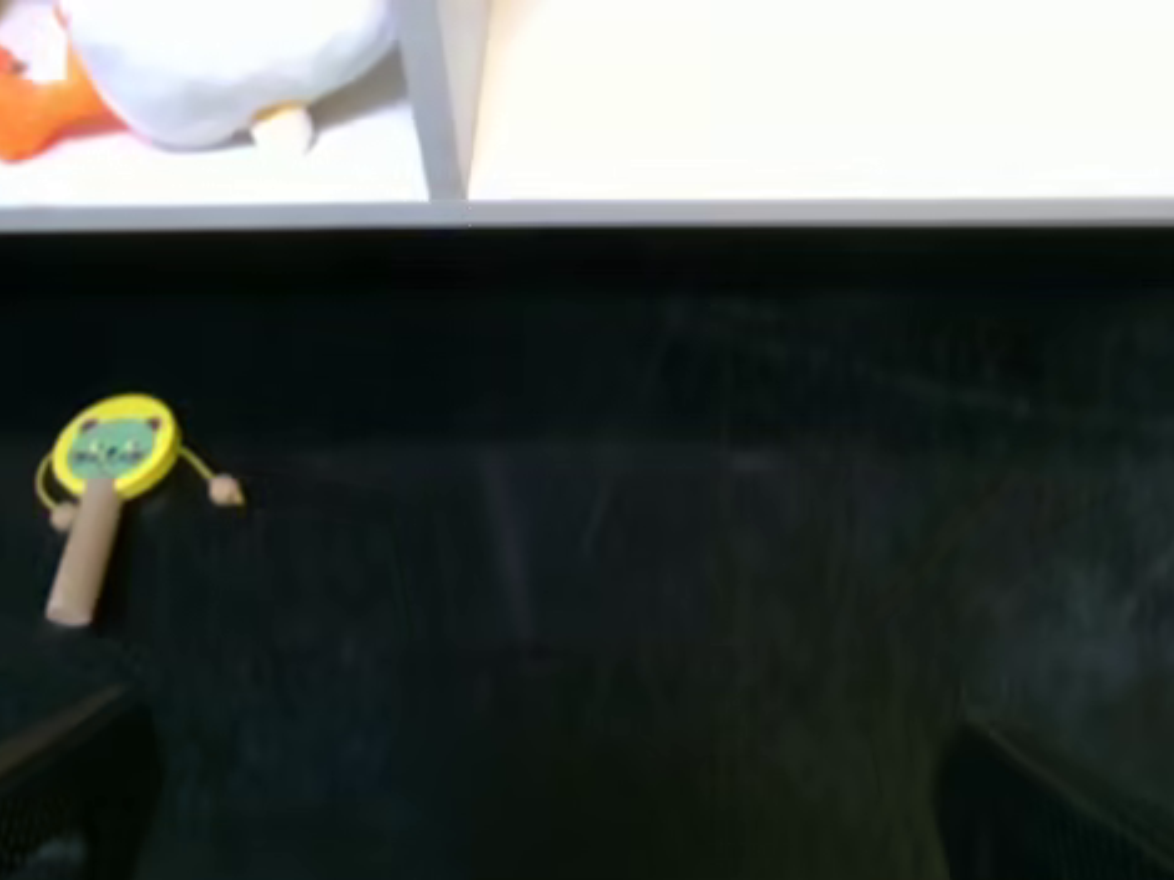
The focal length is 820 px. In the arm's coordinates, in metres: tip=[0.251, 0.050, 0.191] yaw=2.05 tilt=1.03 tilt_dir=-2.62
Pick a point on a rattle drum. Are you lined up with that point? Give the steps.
Rattle drum: at (105, 487)
Going straight down, the gripper lands at: (586, 863)
Offset right in the picture ≈ -0.192 m
Offset up in the picture ≈ 0.130 m
Picture right, in the arm's axes = (cos(yaw), sin(yaw)) = (cos(2.05), sin(2.05)) = (-0.461, 0.887)
Picture up, in the arm's axes = (-sin(yaw), cos(yaw)) = (-0.887, -0.461)
Move = offset right × picture right + offset up × picture up = -0.192 × (-0.461, 0.887) + 0.130 × (-0.887, -0.461) = (-0.027, -0.230) m
Goal = tip + move = (0.251, 0.050) + (-0.027, -0.230) = (0.224, -0.180) m
Distance to move = √((-0.027)² + (-0.230)²) = 0.232 m
Lined up (within 0.02 m)? 0.232 ≥ 0.02, so no
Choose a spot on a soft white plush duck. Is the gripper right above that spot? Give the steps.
Soft white plush duck: at (230, 63)
Going straight down, the gripper lands at: (586, 863)
Offset right in the picture ≈ -0.117 m
Offset up in the picture ≈ 0.231 m
Picture right, in the arm's axes = (cos(yaw), sin(yaw)) = (cos(2.05), sin(2.05)) = (-0.461, 0.887)
Picture up, in the arm's axes = (-sin(yaw), cos(yaw)) = (-0.887, -0.461)
Move = offset right × picture right + offset up × picture up = -0.117 × (-0.461, 0.887) + 0.231 × (-0.887, -0.461) = (-0.151, -0.210) m
Goal = tip + move = (0.251, 0.050) + (-0.151, -0.210) = (0.100, -0.160) m
Distance to move = √((-0.151)² + (-0.210)²) = 0.259 m
Lined up (within 0.02 m)? 0.259 ≥ 0.02, so no
